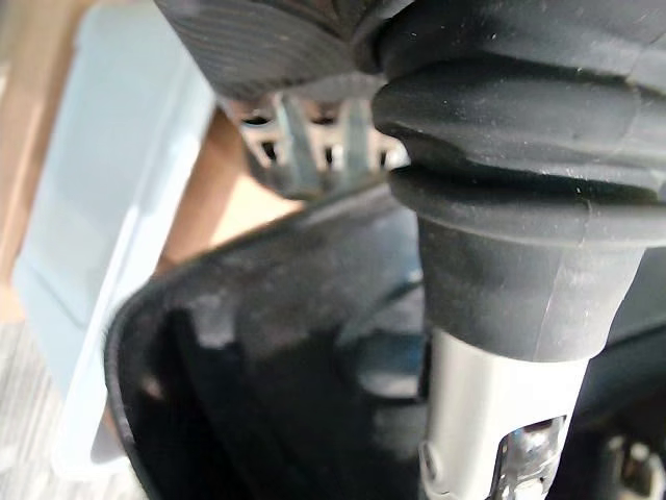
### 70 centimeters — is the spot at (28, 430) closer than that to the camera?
no

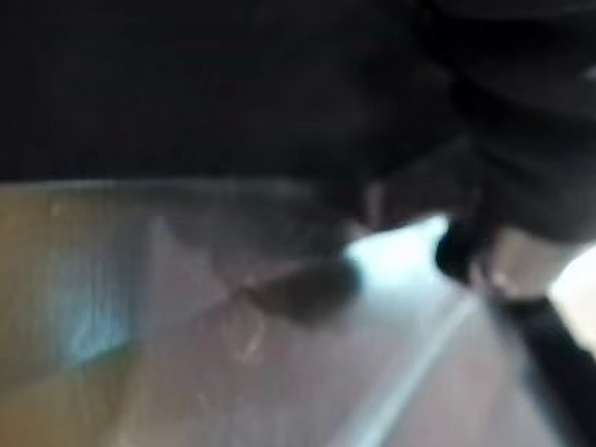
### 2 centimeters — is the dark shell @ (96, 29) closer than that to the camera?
no

